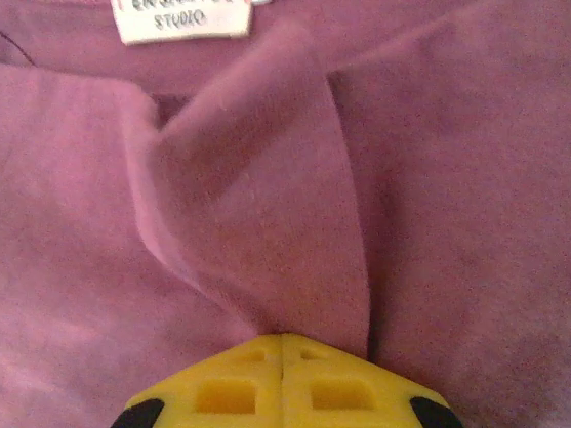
How much larger is the depth of point column 242, row 104 than that of point column 404, row 385? Reply in plain English.
Answer:
Close to 21 mm.
what depth is point column 548, row 87 at
Reply in plain English.
Answer:
Around 73 mm.
What is the depth value of point column 283, row 72? Reply in plain English.
Answer:
Estimated at 85 mm.
What distance is there between point column 242, row 104 and point column 454, row 367? Reply in plain English.
Answer:
~71 mm
How long would a straight line from point column 548, row 87 to point column 404, row 385 be? Reply in plain English.
Answer:
60 mm or so.
What depth would a depth sensor at the camera report for point column 454, row 367? Reply in plain English.
Answer:
I'd say 81 mm.
